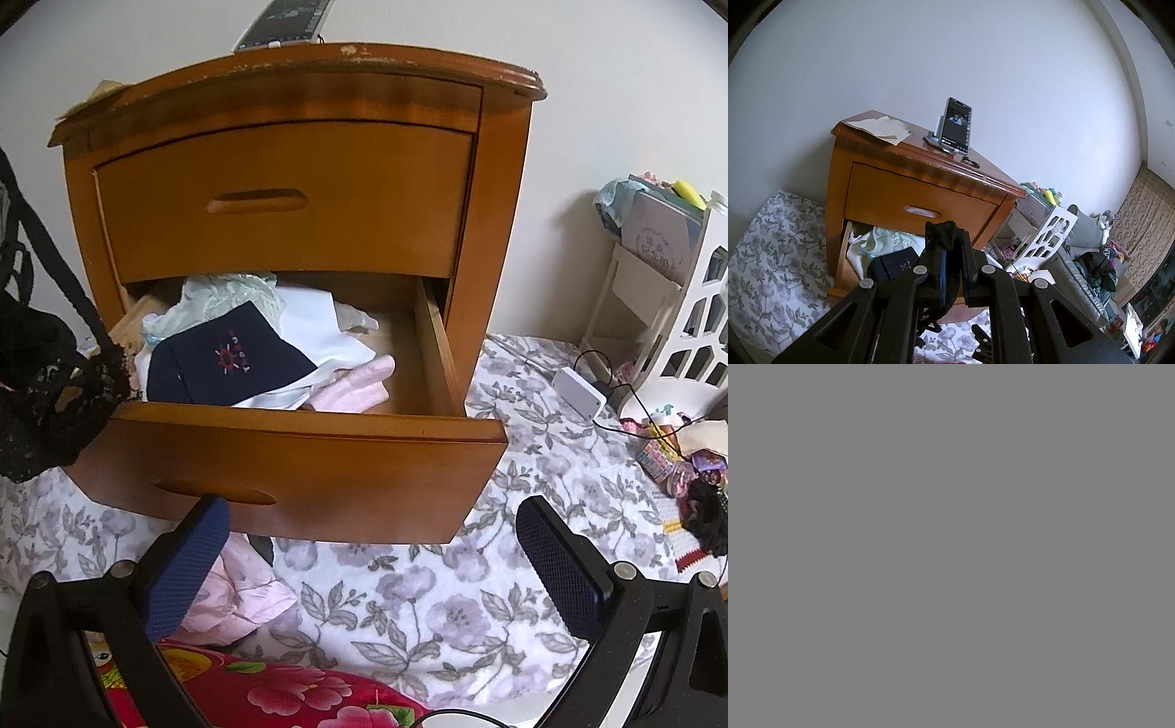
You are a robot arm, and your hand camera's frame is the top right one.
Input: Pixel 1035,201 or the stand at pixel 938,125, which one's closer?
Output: The stand at pixel 938,125.
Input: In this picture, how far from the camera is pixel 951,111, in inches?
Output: 15.6 in.
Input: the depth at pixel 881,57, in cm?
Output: 47.3 cm.
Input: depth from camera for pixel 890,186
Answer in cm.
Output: 35.1 cm.
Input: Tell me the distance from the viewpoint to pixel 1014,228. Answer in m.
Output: 0.985 m.
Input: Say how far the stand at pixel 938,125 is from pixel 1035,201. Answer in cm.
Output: 68.6 cm.
